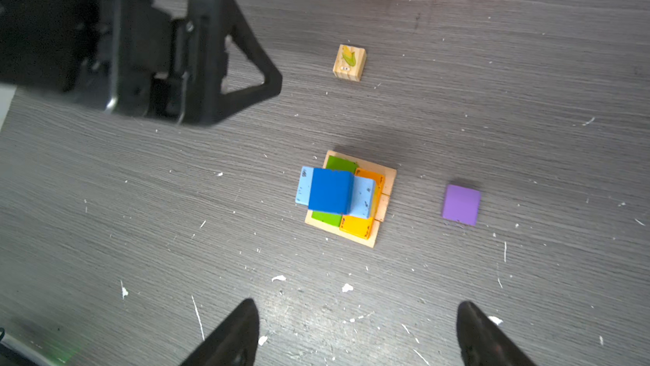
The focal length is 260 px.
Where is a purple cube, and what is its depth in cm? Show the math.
Location: (461, 205)
Edge pixels: (444, 201), (479, 208)
Size in the image = sqrt((479 - 444)^2 + (208 - 201)^2) = 36 px
True size: about 3.1 cm
Depth = focal length * true size / size in the image = 260 * 3.1 / 36 = 22.4 cm
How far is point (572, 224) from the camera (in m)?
0.233
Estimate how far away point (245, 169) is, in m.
0.308
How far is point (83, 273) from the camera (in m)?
0.334
